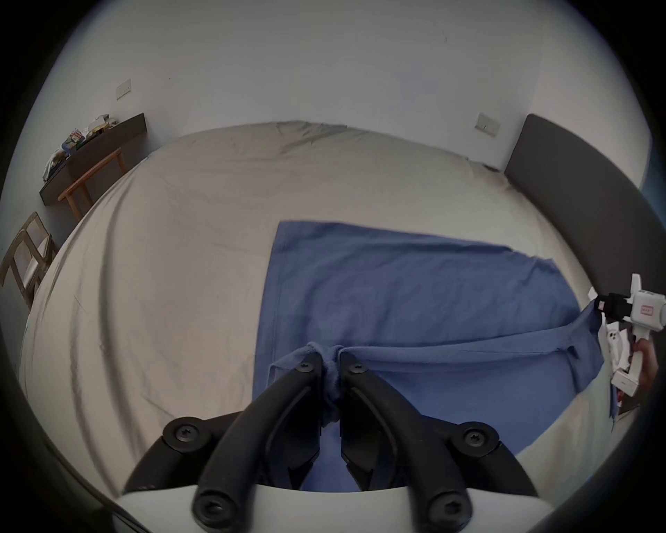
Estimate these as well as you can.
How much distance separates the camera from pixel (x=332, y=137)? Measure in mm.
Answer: 655 millimetres
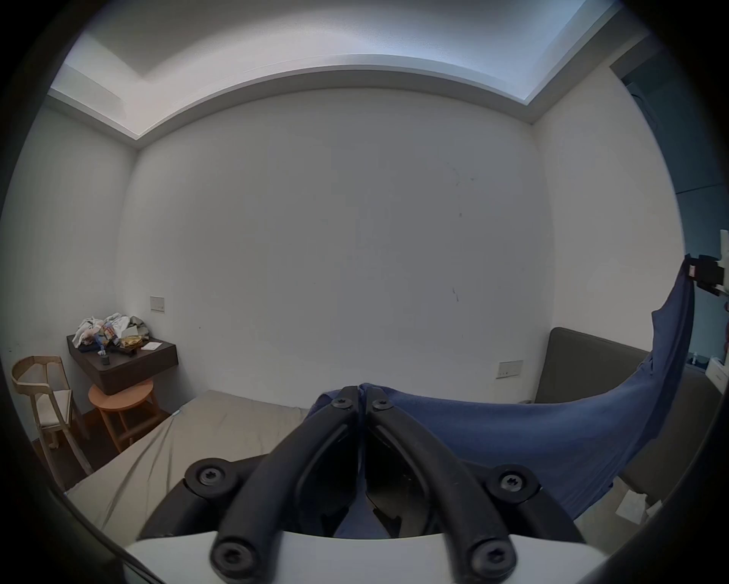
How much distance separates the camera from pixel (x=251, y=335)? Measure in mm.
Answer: 1005 millimetres
